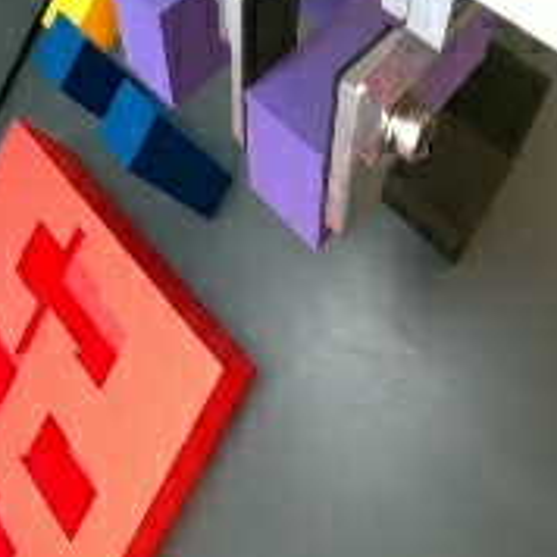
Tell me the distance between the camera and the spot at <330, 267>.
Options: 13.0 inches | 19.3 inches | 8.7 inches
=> 13.0 inches
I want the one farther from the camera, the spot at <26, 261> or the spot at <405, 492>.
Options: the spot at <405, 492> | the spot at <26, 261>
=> the spot at <26, 261>
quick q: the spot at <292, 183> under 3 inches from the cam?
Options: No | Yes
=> No
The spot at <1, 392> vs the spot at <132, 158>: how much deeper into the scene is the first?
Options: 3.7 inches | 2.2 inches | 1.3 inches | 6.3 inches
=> 3.7 inches
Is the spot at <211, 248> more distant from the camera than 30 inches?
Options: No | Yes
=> No
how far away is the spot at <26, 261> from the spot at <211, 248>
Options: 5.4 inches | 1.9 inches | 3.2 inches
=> 5.4 inches
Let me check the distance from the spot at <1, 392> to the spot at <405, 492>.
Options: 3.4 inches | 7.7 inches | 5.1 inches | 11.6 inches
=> 11.6 inches
